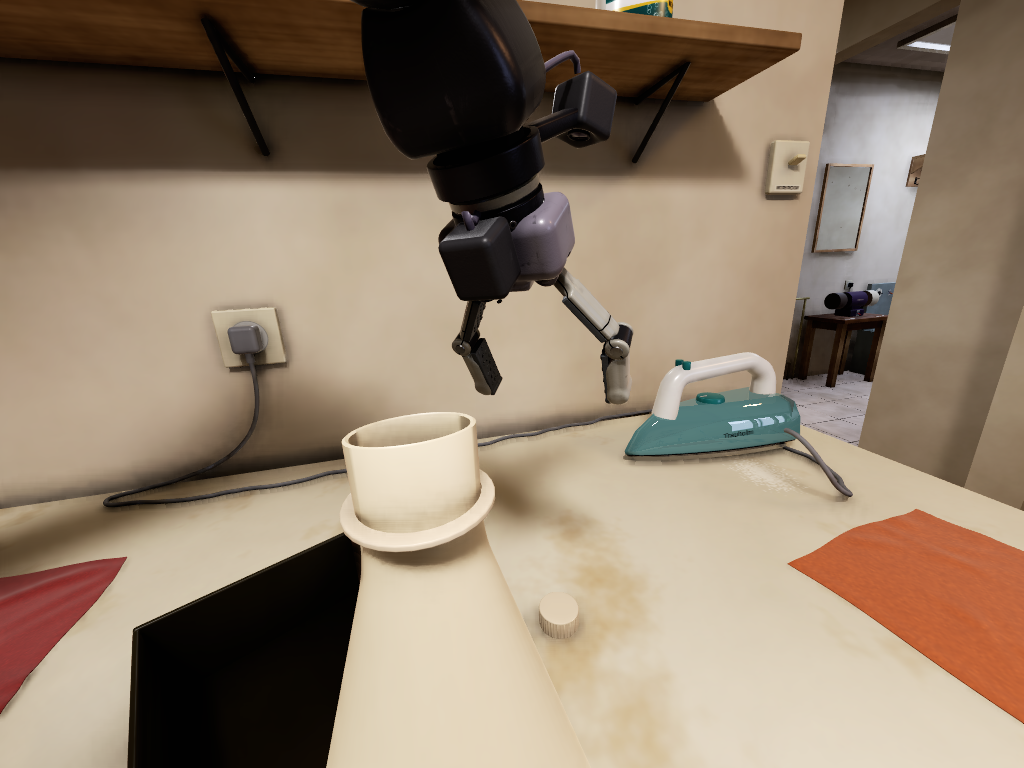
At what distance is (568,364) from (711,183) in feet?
1.37

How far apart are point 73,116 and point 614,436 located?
859mm

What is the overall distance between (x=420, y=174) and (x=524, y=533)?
20.90 inches

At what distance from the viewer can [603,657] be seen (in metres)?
0.30

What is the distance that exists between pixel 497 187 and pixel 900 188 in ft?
16.80

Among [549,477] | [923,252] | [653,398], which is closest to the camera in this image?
[549,477]

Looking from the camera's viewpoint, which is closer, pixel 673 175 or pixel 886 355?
pixel 673 175

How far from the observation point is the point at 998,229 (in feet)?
4.81

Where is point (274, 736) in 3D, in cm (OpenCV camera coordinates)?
(-15.7, 23.3, 25.9)

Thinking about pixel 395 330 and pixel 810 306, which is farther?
pixel 810 306

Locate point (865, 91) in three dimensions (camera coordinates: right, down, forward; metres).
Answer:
(2.852, -2.360, 3.157)

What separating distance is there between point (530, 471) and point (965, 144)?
7.368 feet

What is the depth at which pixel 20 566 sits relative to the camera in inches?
17.07

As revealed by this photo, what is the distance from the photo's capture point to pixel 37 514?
53.2cm

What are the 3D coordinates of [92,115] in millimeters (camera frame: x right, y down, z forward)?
(-518, -332, 484)

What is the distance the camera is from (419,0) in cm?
11.0

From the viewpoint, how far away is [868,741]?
0.805 feet

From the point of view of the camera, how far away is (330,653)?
0.31 meters

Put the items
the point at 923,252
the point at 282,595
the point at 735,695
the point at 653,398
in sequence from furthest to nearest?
1. the point at 923,252
2. the point at 653,398
3. the point at 282,595
4. the point at 735,695

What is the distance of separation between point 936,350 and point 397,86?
2425mm

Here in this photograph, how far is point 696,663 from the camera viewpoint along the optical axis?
29.7 centimetres

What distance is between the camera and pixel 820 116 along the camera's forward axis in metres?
0.73

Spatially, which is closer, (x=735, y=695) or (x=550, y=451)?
(x=735, y=695)
